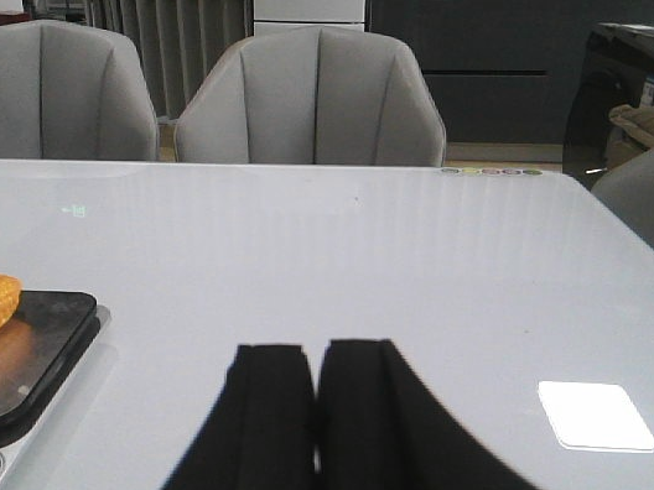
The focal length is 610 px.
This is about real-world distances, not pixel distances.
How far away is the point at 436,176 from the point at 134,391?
1.773ft

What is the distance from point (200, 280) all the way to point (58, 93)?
77.0 centimetres

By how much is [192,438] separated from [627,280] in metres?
0.416

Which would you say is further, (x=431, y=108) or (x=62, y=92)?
(x=62, y=92)

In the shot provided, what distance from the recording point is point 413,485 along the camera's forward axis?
8.1cm

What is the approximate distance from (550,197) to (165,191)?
480 mm

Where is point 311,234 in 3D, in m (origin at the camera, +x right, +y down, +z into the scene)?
(-0.017, -0.011, 0.653)

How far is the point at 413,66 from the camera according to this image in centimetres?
107.6

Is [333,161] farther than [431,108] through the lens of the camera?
Yes

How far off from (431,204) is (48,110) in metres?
0.803

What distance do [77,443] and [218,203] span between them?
40.6cm

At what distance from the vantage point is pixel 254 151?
113.9 centimetres

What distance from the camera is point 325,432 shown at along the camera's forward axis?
3.75 inches

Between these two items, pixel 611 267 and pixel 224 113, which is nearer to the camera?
pixel 611 267

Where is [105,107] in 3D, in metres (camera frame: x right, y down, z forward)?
(-0.404, -0.252, 1.094)

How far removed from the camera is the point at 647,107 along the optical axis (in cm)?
160.1

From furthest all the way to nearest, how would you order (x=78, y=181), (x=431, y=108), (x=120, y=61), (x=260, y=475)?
1. (x=120, y=61)
2. (x=431, y=108)
3. (x=78, y=181)
4. (x=260, y=475)

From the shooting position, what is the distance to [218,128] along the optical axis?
1093 mm

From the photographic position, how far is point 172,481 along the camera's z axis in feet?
0.263

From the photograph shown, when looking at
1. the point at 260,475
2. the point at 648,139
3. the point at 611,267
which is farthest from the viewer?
the point at 648,139

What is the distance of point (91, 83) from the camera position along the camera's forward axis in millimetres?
1109

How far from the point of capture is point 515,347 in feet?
1.541

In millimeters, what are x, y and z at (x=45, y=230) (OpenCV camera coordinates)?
(-304, -15, 649)
